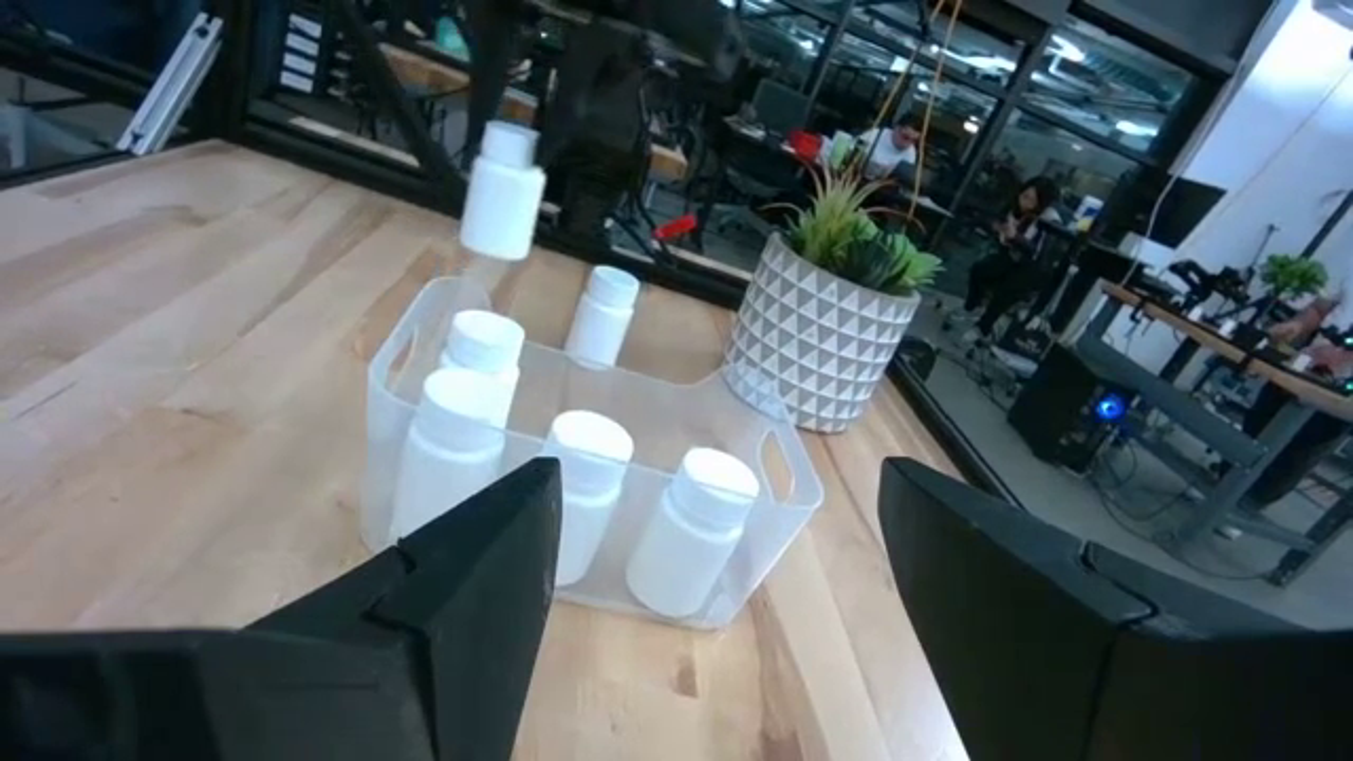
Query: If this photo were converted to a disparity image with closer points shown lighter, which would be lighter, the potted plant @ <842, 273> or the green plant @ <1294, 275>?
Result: the potted plant
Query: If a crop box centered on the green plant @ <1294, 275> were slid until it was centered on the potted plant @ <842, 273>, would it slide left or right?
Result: left
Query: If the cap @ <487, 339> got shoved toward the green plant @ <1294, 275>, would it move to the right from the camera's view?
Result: yes
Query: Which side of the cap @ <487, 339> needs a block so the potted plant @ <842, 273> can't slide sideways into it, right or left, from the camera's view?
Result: right
